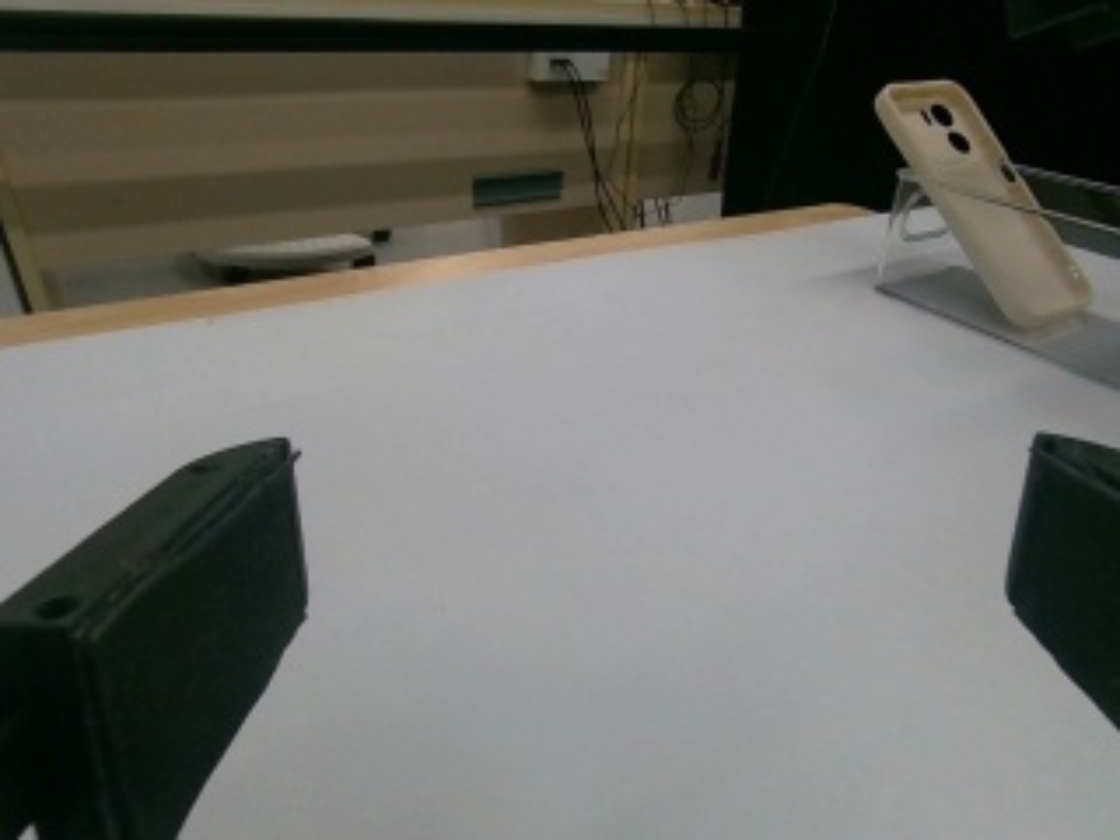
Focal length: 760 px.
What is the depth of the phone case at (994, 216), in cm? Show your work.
Physical size ≈ 17.2 cm
Endpoints: (909, 84), (1060, 319)
Size in the image = √((1060 - 909)² + (319 - 84)²) = 279 px
Distance from the camera = focal length × physical size / size in the image = 760 × 17.2 / 279 = 46.9 cm
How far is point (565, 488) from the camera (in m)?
0.277
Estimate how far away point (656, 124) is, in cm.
167.7
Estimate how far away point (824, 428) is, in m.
0.323
